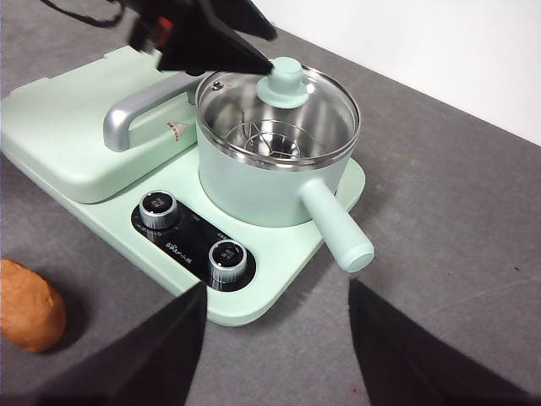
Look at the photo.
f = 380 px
Of the spot at (347,183) and the spot at (261,387), the one farther from the camera is the spot at (347,183).
The depth of the spot at (510,60) is 58.7 cm.
In the depth comparison of the spot at (226,272) and the spot at (386,204), the closer one is the spot at (226,272).
The distance between the lens and the spot at (327,114) is 37.8 cm.
The direct distance between the spot at (327,114) and the spot at (467,381) works out to 33.1 cm.
From the lens, the spot at (467,381) is about 6.9 cm away.
The distance from the spot at (510,60) to the spot at (226,272) is 55.4 cm.
